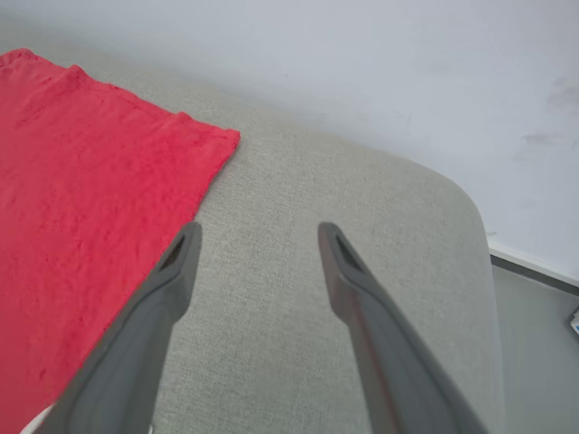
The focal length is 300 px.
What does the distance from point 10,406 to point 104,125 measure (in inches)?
11.24

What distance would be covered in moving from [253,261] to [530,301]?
2.799ft

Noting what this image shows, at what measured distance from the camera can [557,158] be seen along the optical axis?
0.545 metres

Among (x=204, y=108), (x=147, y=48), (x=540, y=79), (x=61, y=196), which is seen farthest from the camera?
(x=147, y=48)

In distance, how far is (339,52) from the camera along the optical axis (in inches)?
18.76

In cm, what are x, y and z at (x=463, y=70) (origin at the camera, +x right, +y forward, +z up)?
(26.1, 46.3, 22.1)

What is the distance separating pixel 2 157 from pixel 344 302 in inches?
14.71

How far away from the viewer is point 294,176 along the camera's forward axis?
1.186 feet

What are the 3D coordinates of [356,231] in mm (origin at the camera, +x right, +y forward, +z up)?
(76, 347, -17)

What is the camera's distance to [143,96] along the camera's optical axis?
36.7 cm

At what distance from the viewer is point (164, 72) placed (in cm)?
40.9

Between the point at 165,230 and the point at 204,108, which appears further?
the point at 204,108

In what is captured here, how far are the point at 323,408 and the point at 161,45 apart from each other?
0.617 metres

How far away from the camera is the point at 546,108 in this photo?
0.481m

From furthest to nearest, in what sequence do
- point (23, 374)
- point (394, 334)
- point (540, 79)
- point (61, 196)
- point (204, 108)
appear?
point (540, 79) > point (204, 108) > point (61, 196) > point (23, 374) > point (394, 334)

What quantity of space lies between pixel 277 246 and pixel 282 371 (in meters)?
0.116

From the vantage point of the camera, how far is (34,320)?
218mm

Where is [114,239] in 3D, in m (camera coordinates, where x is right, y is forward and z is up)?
(-0.165, 0.262, -0.021)

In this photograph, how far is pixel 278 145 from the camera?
0.387 m

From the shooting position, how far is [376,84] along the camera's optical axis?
1.665ft

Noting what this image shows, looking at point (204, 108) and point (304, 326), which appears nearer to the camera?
point (304, 326)

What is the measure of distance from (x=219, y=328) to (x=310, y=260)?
0.374 feet

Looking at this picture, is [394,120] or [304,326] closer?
[304,326]
